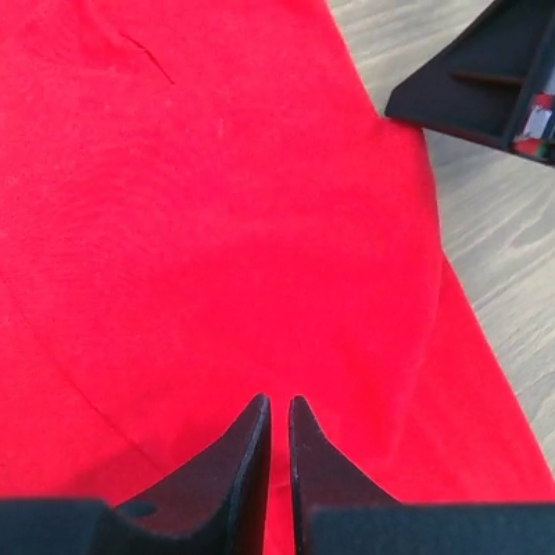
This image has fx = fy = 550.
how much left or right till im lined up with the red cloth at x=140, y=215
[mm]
For the red cloth at x=140, y=215: 55 mm to the left.
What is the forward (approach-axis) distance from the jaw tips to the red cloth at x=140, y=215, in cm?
9 cm or so.
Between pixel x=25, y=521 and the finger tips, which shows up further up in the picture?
The finger tips are further up in the picture.
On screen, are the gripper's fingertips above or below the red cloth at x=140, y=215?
The gripper's fingertips appear below the red cloth at x=140, y=215 in the image.
